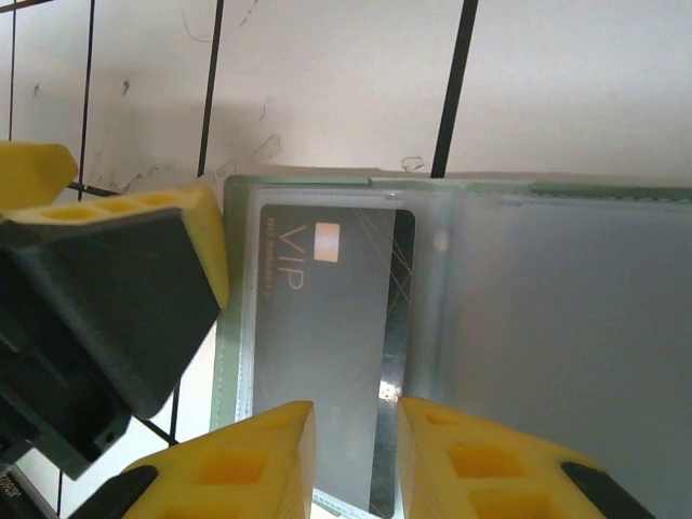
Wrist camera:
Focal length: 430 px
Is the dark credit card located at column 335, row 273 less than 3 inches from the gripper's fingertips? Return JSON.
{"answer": true}
